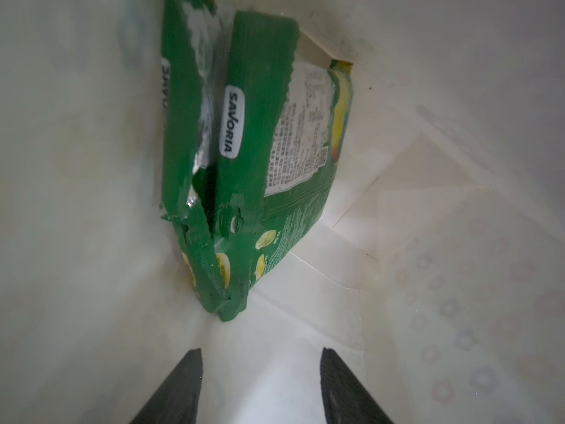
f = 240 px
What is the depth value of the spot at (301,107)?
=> 112 mm
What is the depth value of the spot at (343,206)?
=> 257 mm
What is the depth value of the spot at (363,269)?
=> 258 mm
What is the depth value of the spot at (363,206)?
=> 257 mm
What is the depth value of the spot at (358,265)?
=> 257 mm
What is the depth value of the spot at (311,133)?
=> 126 mm
